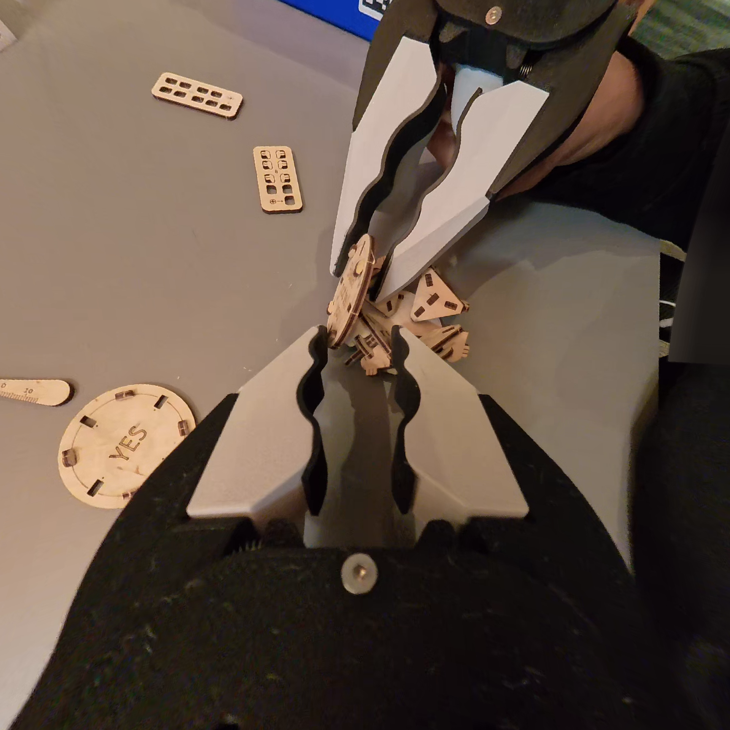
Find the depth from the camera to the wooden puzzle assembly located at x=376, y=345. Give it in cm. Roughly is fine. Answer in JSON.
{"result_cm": 15}
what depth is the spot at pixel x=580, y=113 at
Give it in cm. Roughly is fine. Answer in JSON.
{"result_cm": 11}
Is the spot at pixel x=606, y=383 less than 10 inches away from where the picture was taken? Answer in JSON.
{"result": true}
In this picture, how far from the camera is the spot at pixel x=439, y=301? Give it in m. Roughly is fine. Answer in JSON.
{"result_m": 0.15}
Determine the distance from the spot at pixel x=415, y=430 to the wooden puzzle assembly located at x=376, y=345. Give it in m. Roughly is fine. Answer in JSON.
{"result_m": 0.07}
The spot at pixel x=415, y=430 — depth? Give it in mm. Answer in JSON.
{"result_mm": 82}
